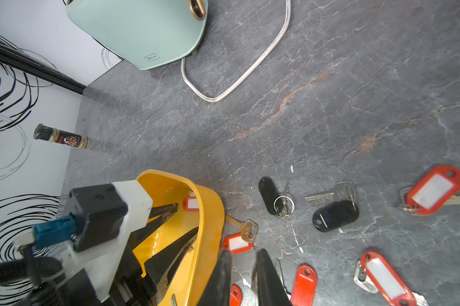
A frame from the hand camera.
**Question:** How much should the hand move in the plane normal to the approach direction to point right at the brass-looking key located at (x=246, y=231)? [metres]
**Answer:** 0.003 metres to the right; 0.107 metres down.

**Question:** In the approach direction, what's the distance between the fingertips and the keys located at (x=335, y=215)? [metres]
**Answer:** Roughly 0.082 metres.

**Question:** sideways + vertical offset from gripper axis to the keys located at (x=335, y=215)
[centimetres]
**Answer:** 10.0 centimetres to the right; 5.4 centimetres down.

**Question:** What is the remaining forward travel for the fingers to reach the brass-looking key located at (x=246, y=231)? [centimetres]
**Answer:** Roughly 10.7 centimetres.

